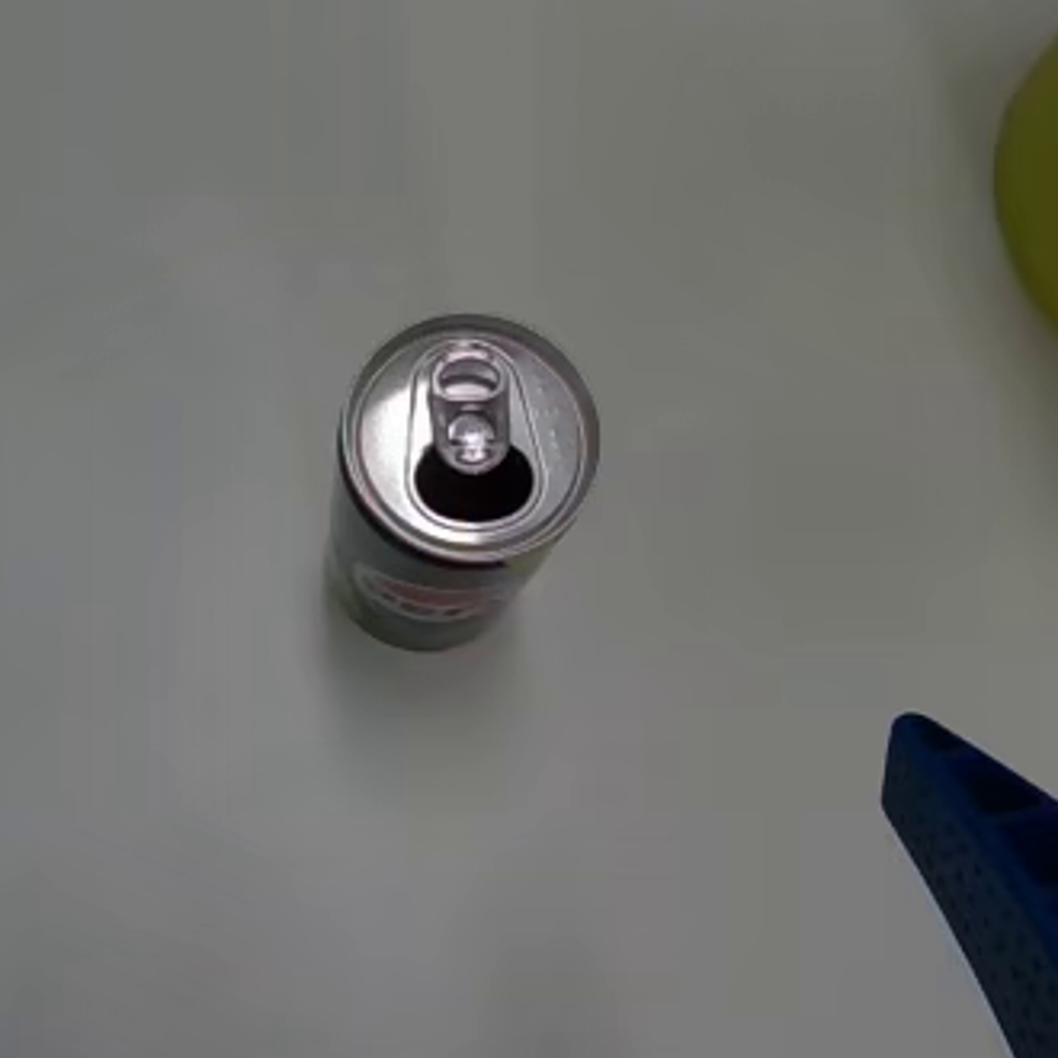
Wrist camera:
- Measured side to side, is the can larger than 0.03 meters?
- Yes.
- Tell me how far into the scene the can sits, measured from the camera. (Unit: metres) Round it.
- 0.24 meters.
